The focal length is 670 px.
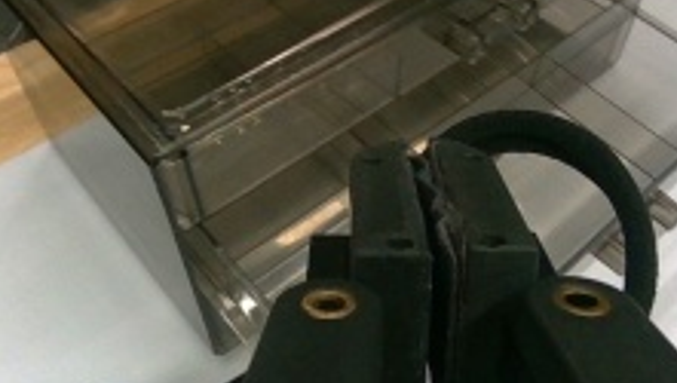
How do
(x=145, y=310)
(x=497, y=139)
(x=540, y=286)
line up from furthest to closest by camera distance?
(x=145, y=310) → (x=497, y=139) → (x=540, y=286)

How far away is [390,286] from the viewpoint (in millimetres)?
80

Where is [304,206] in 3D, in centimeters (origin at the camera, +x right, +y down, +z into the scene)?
(-1.0, 0.5, 20.5)

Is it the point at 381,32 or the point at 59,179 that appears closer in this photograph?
the point at 381,32

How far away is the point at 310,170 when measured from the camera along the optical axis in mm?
197

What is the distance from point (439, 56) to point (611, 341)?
0.15 metres

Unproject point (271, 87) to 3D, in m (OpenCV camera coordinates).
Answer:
(-0.017, -0.026, 0.165)

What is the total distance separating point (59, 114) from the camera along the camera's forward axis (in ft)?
0.73

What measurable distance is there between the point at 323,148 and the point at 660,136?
0.18 meters

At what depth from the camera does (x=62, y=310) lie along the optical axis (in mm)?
243

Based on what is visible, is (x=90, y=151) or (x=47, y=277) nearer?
(x=90, y=151)

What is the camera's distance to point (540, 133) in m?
0.12

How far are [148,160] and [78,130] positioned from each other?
7.2cm

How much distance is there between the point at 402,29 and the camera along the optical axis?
0.612ft

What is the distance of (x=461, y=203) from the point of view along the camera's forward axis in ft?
0.28

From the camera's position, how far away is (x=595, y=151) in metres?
0.12

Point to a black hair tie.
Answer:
(577, 166)
